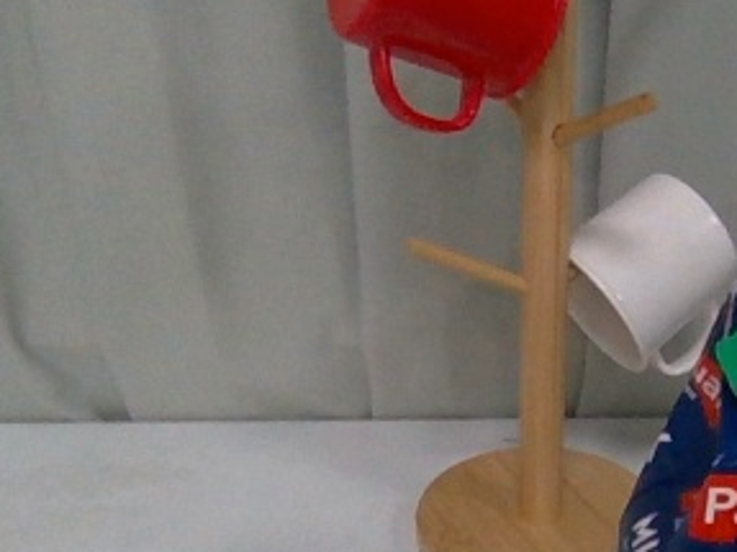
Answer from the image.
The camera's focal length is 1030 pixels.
> Check if pixel (x=324, y=453) is closer to camera than pixel (x=260, y=80). (Y/N)
N.
> Estimate how far from the lens pixel (x=201, y=445) is.
62.4 cm.
> Along the viewing direction, how far away is pixel (x=710, y=121)?
50.0 cm.
> Where along the depth axis is pixel (x=283, y=191), counting from the camera?
54.8 cm.
> Estimate the real-world distance between pixel (x=710, y=121) and pixel (x=394, y=368).
22.3 cm.
> How much is the distance from pixel (x=283, y=191) to pixel (x=581, y=445)?
22.3 cm.
